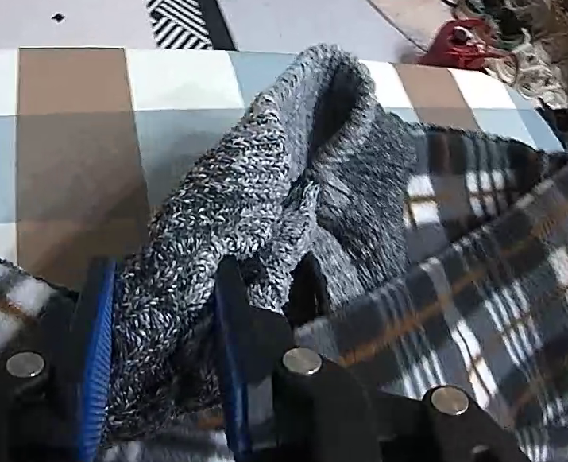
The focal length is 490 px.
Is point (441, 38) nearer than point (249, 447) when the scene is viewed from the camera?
No

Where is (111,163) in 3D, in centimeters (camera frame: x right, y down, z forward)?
(-7.7, -3.0, 20.8)

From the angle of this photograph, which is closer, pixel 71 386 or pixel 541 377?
pixel 71 386

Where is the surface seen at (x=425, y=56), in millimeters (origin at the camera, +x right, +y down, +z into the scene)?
(352, -391, 1083)

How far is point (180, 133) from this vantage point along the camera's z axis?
22.6 centimetres

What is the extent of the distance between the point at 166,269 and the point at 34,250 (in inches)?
3.84

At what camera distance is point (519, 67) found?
3.641ft

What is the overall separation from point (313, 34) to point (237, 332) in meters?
1.010

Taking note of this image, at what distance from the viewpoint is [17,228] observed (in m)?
0.180

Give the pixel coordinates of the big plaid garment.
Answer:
(480, 284)

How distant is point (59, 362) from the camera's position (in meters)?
0.076

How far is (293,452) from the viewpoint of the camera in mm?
71

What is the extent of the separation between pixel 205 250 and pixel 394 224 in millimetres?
114

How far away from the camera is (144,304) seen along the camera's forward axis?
110 millimetres

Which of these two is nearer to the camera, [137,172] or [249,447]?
[249,447]

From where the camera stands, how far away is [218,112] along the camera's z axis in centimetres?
24.0

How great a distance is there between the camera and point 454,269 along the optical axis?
21.4cm

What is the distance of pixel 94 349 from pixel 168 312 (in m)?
0.031
